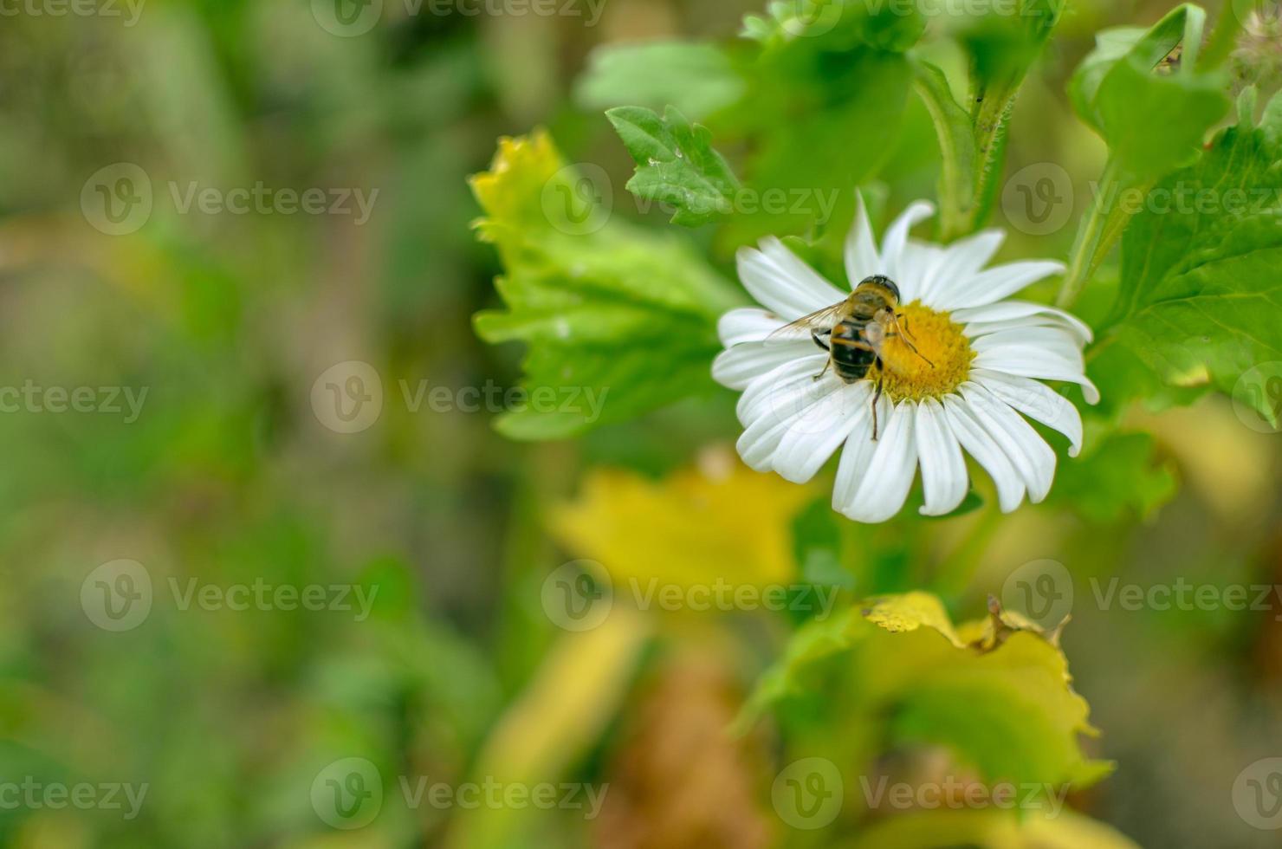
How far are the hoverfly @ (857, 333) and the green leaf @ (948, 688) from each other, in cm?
About 6.5 centimetres apart.

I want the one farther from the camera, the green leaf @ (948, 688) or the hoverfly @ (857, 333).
The green leaf.

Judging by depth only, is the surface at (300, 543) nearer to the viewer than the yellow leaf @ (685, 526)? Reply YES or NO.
NO

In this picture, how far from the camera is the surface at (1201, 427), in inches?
11.5 inches or so.

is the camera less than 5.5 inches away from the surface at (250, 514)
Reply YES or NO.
NO

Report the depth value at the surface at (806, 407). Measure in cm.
It's about 16.9 centimetres away.

